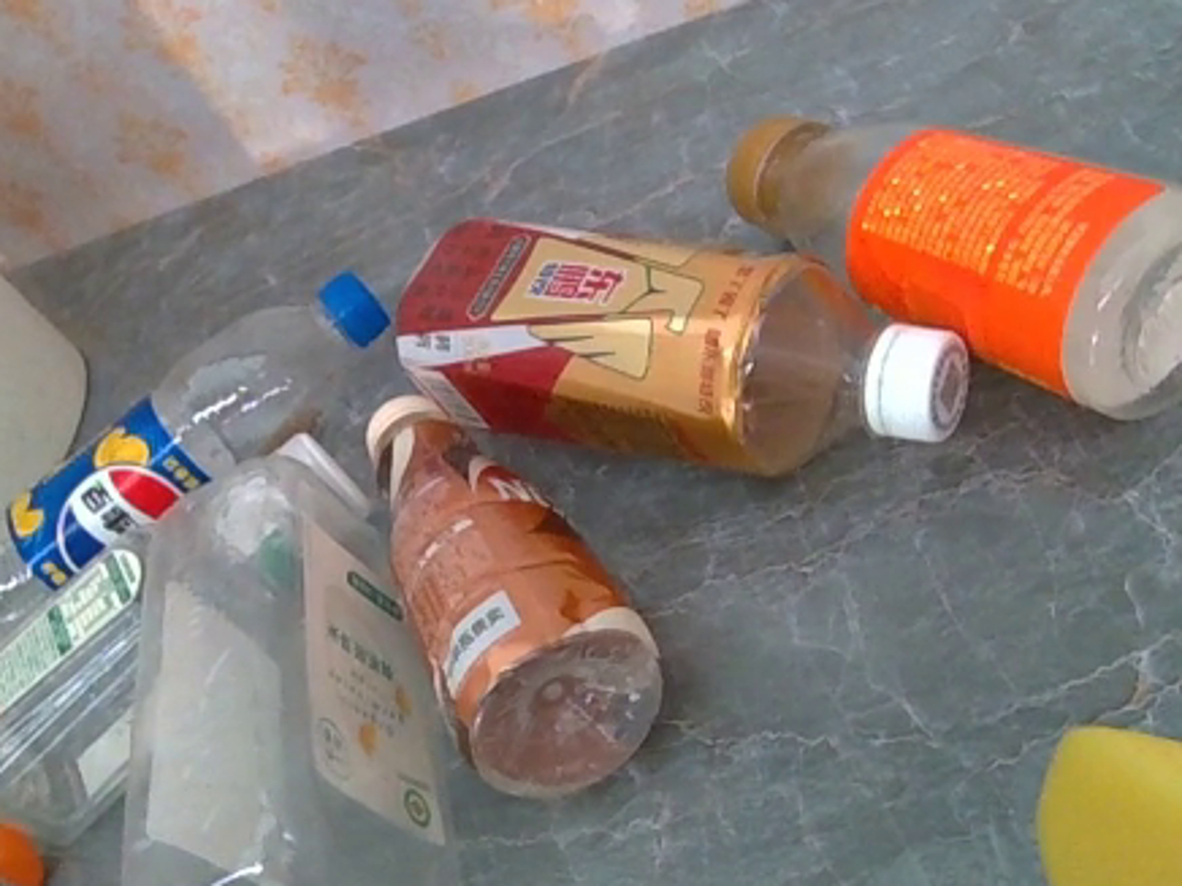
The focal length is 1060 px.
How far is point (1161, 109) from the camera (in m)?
0.34
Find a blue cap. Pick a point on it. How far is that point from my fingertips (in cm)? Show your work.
Where the fingertips would meet: at (514, 779), depth ≈ 9.3 cm
Blue cap: at (351, 307), depth ≈ 43.2 cm
Forward = object depth − fingertip depth = 43.2 − 9.3 = 33.9 cm
Right of the fingertips ≈ -6.5 cm
Down from the fingertips ≈ -6.5 cm
Total distance = √(forward² + right² + down²) = √(33.9² + (-6.5)² + (-6.5)²) = 35.1 cm
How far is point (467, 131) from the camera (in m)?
0.55
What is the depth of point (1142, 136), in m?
0.34
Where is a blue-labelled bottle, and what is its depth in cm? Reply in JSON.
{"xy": [256, 388], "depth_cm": 42.6}
